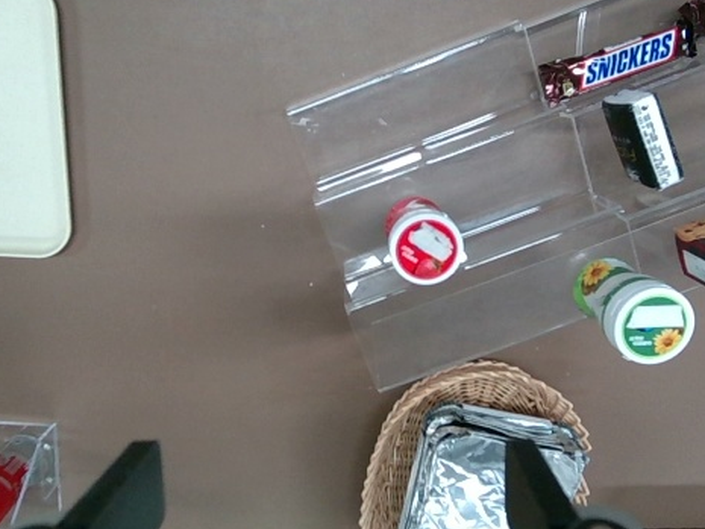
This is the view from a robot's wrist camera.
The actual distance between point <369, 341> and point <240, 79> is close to 26.7 cm.
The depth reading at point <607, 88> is 51.1 cm.
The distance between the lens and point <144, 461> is 13.1 cm.
